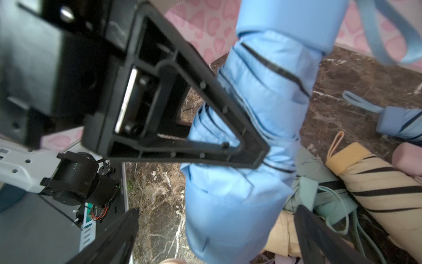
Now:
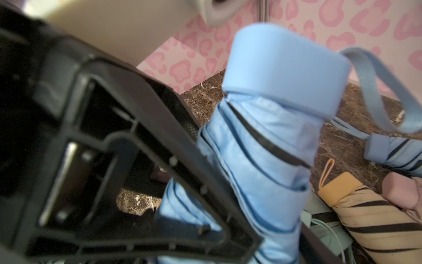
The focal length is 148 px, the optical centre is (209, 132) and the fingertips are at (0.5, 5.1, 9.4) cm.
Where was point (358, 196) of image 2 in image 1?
[365, 164]
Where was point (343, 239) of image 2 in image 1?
[348, 204]
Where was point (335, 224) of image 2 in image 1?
[341, 191]
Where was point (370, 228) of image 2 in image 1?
[375, 191]
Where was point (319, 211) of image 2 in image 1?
[326, 180]
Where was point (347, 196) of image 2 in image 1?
[355, 164]
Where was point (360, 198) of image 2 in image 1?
[368, 165]
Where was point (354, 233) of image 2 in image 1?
[359, 198]
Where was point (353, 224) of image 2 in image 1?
[359, 189]
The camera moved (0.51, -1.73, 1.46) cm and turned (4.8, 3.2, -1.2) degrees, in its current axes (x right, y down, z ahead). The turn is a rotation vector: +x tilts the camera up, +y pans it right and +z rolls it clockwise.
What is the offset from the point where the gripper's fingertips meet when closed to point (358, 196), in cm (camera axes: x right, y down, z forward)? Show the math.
In image 1: (365, 164)
Lens distortion: small, but non-square pixels can throw off triangulation
Estimated depth ≈ 19.8 cm
Right of the camera ≈ 20.1 cm
Down from the camera ≈ 8.0 cm
Offset = (right, down, depth) − fingertips = (20.1, 8.0, 19.8) − (0.5, 5.1, 9.4) = (19.6, 2.9, 10.4) cm
Would the fingertips close on that exact spot? no
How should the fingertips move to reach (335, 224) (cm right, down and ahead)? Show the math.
In image 1: (341, 191)
Lens distortion: small, but non-square pixels can throw off triangulation
Estimated depth ≈ 21.1 cm
Right of the camera ≈ 18.0 cm
Down from the camera ≈ 12.3 cm
Offset = (right, down, depth) − fingertips = (18.0, 12.3, 21.1) − (0.5, 5.1, 9.4) = (17.5, 7.2, 11.7) cm
Would the fingertips close on that exact spot? no
